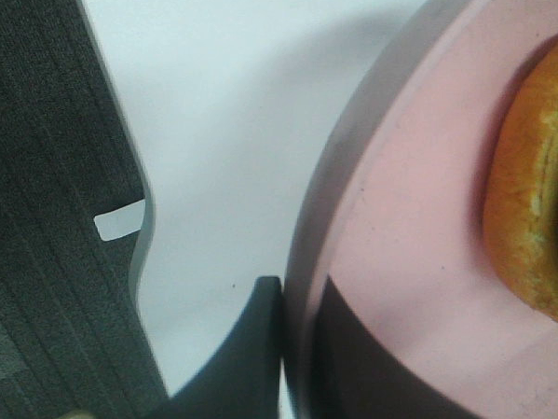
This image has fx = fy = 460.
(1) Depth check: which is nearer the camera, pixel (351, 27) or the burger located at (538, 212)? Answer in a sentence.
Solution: Pretty sure it's the burger located at (538, 212).
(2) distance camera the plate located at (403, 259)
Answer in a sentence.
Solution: The plate located at (403, 259) sits about 5.4 inches away.
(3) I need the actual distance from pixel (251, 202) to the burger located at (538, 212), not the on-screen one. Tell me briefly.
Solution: Just about 5.7 inches.
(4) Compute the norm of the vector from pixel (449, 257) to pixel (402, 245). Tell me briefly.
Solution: Approximately 0.8 inches.
